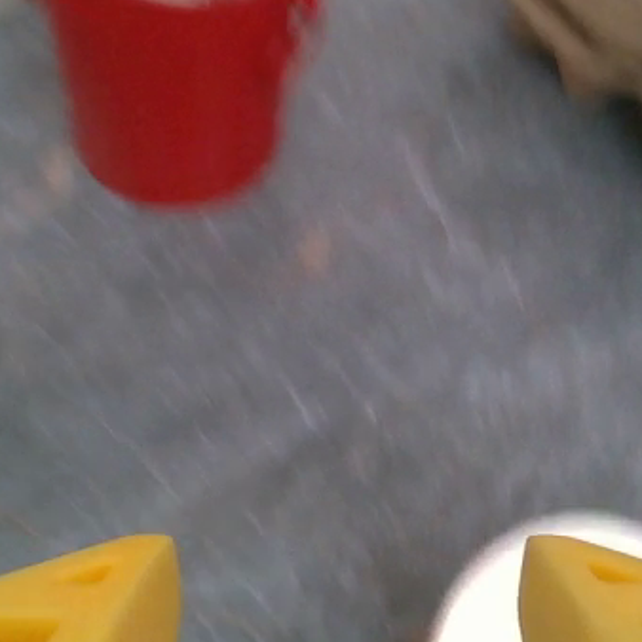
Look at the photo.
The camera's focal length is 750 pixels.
Q1. Would turning the camera right reduce the error in centring the red cup at (175, 75)?
A1. No.

Q2. In the camera image, if the gripper moves a little to the right, is it moving away from or toward the red cup at (175, 75)?
A2. Away from.

